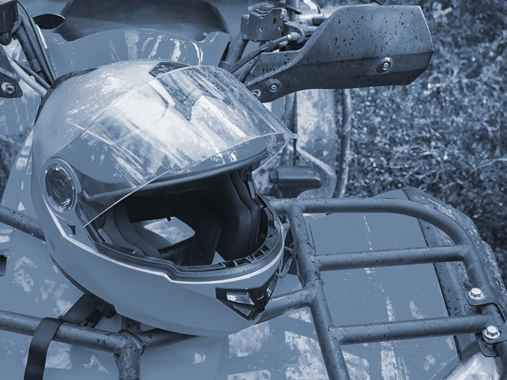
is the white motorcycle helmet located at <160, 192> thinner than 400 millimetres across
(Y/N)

Y.

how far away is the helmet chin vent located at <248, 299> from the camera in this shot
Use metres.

1.02

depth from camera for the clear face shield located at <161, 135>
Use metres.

0.98

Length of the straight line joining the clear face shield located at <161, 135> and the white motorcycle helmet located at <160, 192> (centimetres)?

8

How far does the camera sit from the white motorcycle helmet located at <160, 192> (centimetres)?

103

